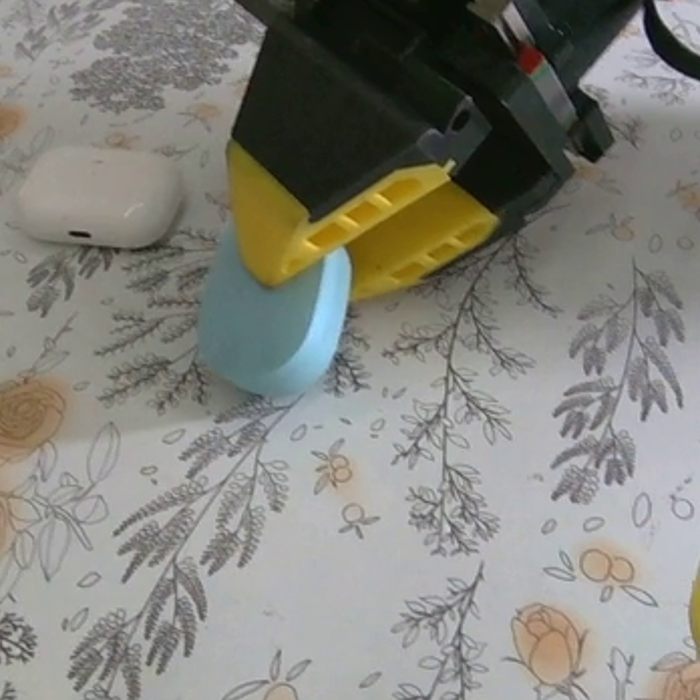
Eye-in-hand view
Looking at the image, the pale blue charging case located at (274, 332) is positioned relative to the small white case located at (97, 196) in this vertical direction: down.
To place the small white case located at (97, 196) at the pale blue charging case located at (274, 332), the robot would have to move it horizontally to the right in the image.
